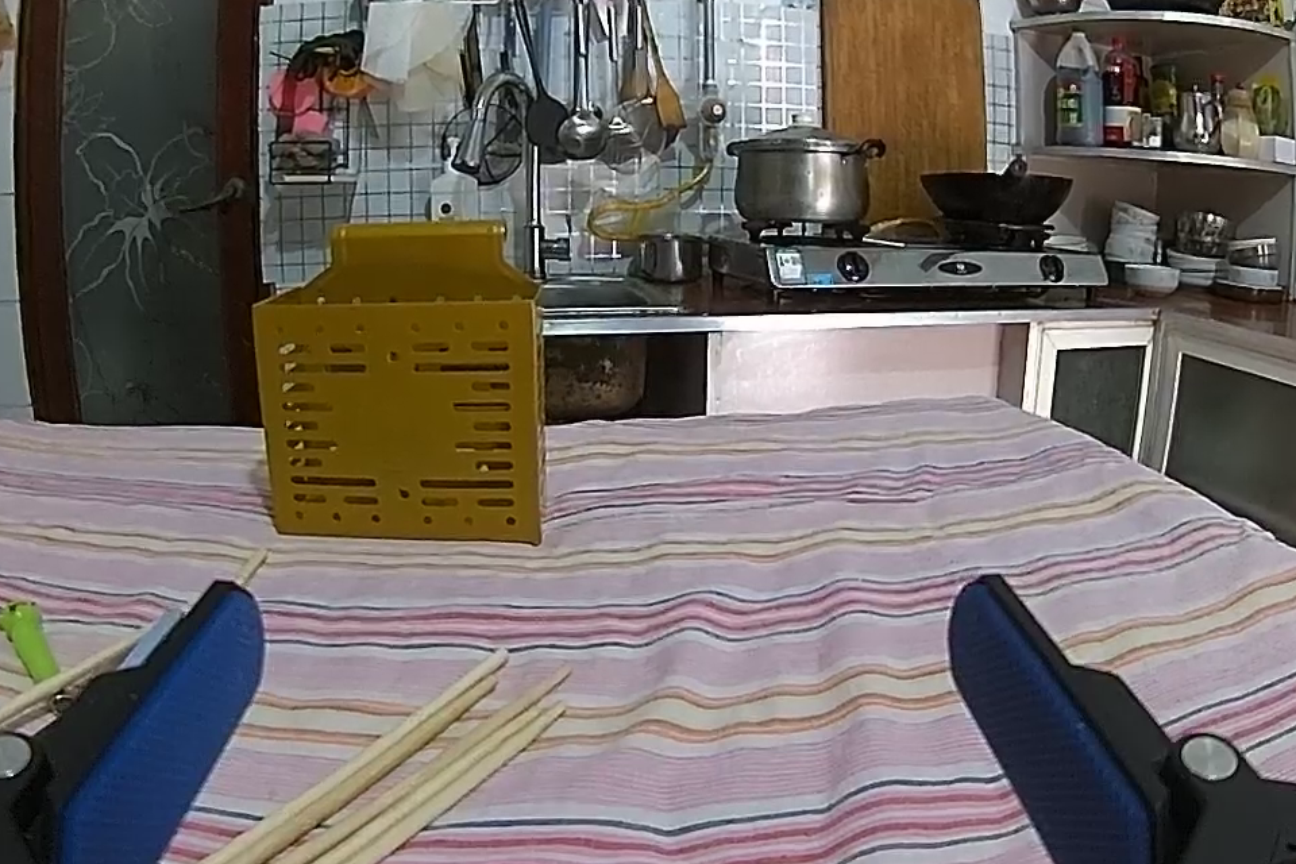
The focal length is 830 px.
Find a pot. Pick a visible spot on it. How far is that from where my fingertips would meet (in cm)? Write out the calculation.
Where the fingertips would meet: pixel (608, 567), depth: about 12.9 cm
Pot: pixel (803, 173), depth: about 137.5 cm
Ahead = object depth - fingertip depth = 137.5 - 12.9 = 124.6 cm
Right of the fingertips: about 34.5 cm
Down from the fingertips: about -31.8 cm
Distance = sqrt(ahead^2 + right^2 + down^2) = sqrt(124.6^2 + 34.5^2 + (-31.8)^2) = 133.1 cm
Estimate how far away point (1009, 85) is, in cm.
183.5
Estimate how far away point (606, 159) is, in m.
1.658
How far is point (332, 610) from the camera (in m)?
0.347
